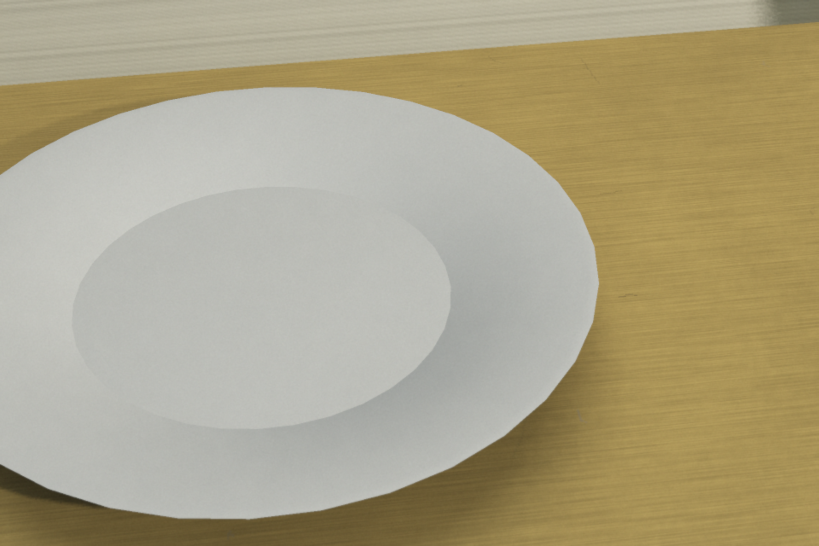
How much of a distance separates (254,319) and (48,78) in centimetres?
31.8

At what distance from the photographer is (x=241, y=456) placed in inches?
13.90

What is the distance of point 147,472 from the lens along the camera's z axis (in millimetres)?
346

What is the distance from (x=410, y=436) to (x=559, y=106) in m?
0.19

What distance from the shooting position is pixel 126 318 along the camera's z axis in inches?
15.98

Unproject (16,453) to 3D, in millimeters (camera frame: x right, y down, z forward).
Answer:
(-98, 45, 348)

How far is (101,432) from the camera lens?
0.36m

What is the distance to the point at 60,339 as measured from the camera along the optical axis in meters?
0.40

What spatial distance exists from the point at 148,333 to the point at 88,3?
0.983ft

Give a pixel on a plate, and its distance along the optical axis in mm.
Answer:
(278, 301), 411 mm

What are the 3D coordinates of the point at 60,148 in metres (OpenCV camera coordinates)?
(-0.114, -0.041, 0.455)

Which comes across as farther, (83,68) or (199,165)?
(83,68)

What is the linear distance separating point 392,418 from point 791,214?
163 mm

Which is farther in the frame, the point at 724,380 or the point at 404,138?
the point at 404,138

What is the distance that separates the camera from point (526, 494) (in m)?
0.36

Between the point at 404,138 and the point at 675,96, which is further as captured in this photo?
the point at 675,96

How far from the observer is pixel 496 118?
0.49 m

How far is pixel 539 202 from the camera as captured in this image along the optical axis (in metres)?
0.43
